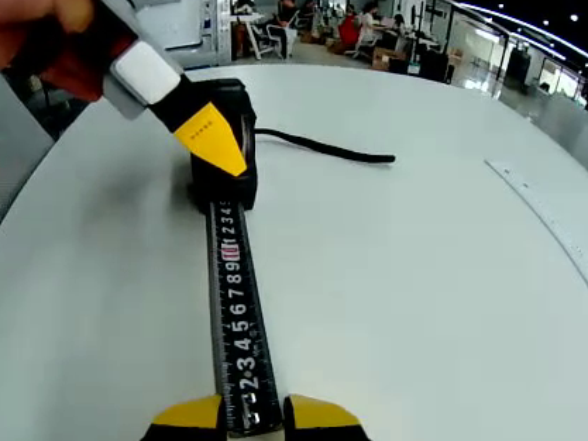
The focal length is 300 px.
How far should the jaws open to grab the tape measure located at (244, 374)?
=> 2.5 centimetres.
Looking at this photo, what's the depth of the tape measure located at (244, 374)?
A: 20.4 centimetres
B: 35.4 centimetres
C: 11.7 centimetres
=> C
